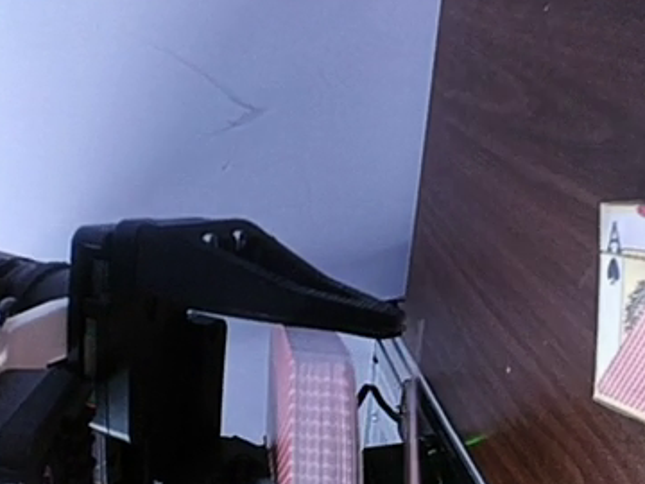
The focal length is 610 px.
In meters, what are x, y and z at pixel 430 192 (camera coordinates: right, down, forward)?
(0.092, -0.042, 0.511)

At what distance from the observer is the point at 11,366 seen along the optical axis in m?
0.156

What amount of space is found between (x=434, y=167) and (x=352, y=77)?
0.116 meters

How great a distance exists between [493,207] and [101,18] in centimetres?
36.8

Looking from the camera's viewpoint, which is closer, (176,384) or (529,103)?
(176,384)

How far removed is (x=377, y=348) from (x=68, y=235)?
35.5 cm

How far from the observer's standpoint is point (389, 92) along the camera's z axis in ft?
1.796

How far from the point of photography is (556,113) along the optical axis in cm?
31.7

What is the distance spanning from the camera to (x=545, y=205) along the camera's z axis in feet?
1.092

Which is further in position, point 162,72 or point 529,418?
point 162,72

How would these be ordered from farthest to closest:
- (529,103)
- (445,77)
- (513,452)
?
(445,77)
(513,452)
(529,103)

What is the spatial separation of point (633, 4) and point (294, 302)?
0.689 ft

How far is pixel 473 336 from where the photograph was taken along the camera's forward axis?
0.433m

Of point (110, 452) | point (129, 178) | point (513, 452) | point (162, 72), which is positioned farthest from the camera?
point (129, 178)

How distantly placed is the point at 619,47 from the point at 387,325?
187 mm

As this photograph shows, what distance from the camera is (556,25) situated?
0.309m

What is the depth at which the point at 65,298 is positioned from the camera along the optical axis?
202mm

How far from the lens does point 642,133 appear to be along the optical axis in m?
0.246

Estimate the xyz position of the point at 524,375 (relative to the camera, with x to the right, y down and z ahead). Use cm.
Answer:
(12.5, 8.5, 36.2)

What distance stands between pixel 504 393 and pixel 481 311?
0.063 meters

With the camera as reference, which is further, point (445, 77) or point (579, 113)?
point (445, 77)

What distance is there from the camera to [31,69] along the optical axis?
498mm

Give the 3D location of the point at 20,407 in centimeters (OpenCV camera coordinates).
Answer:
(-6.9, 3.7, 12.4)
